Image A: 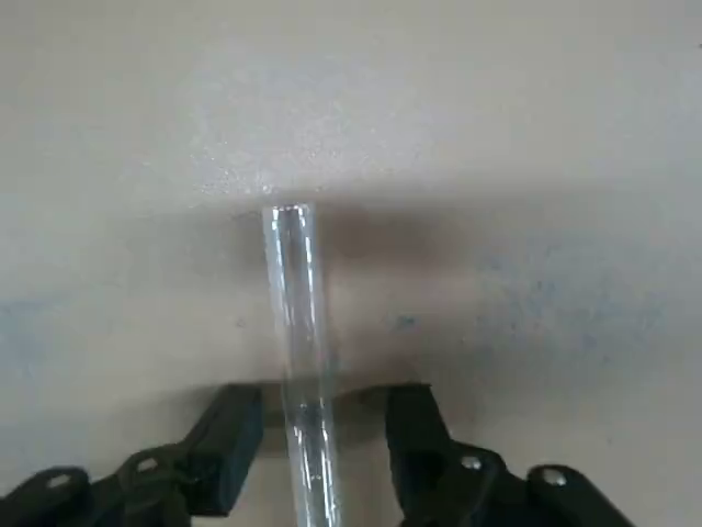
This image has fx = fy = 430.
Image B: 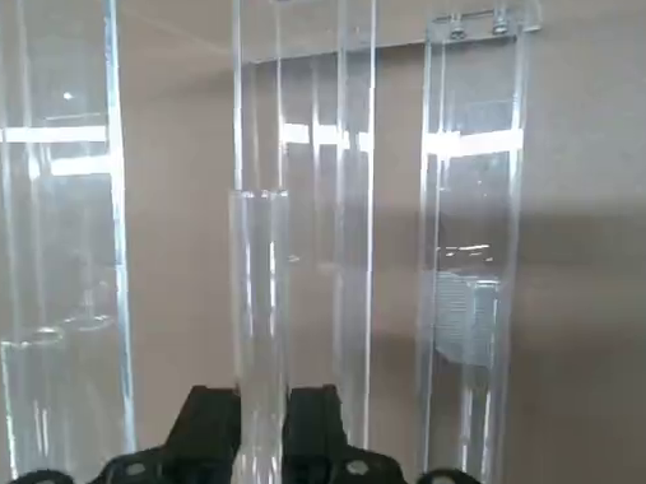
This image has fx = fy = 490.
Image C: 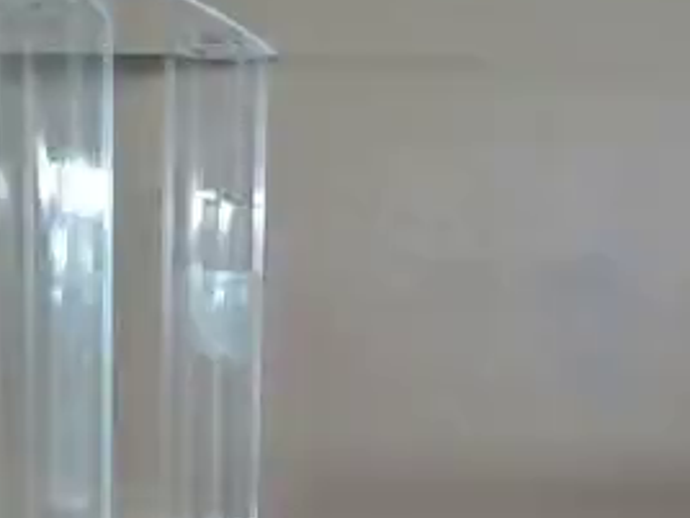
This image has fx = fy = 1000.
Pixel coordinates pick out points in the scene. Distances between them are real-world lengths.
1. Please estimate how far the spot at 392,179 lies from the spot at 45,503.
11.0 inches
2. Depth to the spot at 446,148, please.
22.3 inches
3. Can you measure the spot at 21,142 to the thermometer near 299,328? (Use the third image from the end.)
4.6 inches
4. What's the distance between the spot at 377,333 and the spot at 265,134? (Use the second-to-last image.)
5.4 inches
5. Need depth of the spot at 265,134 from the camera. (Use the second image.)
11.9 inches
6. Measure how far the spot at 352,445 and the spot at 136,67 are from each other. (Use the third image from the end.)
6.2 inches
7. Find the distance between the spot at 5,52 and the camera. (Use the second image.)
15.1 inches
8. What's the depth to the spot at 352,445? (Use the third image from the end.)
6.5 inches
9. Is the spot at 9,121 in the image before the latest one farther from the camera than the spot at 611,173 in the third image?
no
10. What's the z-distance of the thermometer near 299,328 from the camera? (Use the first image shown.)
6.2 inches
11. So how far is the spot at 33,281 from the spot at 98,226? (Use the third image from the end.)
1.3 inches
